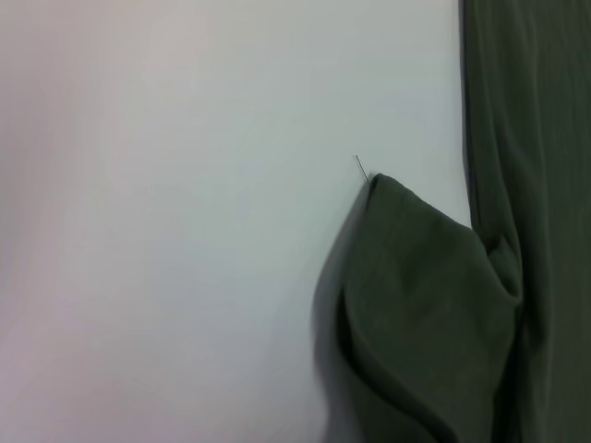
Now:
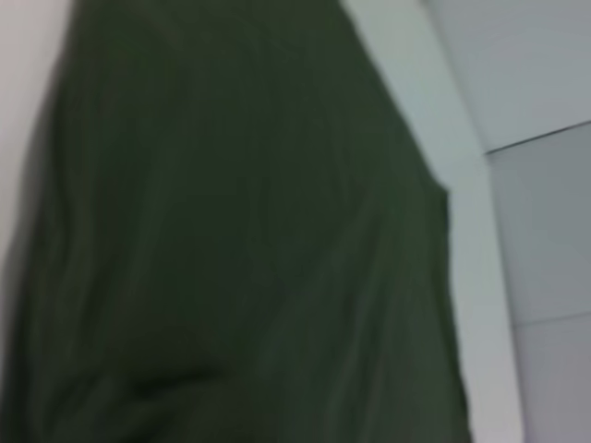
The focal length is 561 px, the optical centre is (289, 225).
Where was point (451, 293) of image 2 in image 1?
out of view
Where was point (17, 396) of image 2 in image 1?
[488, 253]
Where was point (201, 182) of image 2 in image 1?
[548, 106]
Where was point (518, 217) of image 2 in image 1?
out of view
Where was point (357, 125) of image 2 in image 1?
out of view
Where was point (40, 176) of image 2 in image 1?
[467, 121]
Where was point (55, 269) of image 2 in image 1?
[487, 178]
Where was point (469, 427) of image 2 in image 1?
out of view
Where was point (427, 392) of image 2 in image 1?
out of view
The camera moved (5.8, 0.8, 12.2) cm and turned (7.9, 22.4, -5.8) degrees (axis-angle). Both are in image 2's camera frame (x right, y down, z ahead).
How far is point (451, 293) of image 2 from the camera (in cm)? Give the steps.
In image 1: out of view, so can't triangulate
Depth by eye: about 64.6 cm
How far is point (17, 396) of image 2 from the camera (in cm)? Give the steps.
In image 1: (488, 253)
Lens distortion: small
Corrected for the turn = (488, 253) rotated by (-7.9, -22.4, 5.8) degrees = (255, 337)
Disparity in x = 255 - 17 = 238 px
Pixels from centre = 255 - 289 = -34 px
Depth = (focal length * move right - pixels from centre * move ahead) / disparity = (561 * 5.8 - (-34) * 12.2) / 238 = (3253.8 - (-414.8)) / 238 = 3668.6 / 238 = 15.4 cm
